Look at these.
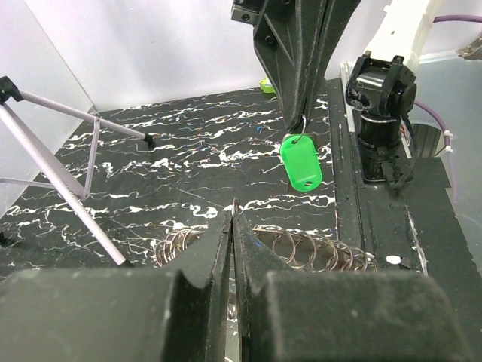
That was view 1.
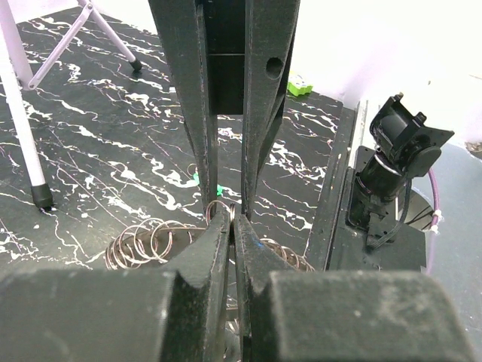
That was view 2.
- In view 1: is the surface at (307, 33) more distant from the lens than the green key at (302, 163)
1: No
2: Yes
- 1
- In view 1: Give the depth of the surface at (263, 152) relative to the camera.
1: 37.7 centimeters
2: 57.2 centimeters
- 2
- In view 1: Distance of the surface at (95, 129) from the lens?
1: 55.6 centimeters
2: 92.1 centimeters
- 1
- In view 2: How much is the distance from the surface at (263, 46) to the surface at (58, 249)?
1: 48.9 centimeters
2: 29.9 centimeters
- 2
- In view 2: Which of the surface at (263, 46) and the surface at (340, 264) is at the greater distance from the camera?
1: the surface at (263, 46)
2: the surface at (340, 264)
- 2
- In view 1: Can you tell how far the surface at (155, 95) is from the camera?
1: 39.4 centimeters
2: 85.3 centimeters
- 2
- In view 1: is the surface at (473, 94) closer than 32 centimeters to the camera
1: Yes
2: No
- 2
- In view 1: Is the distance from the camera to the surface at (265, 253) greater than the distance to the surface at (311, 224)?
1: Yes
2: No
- 2
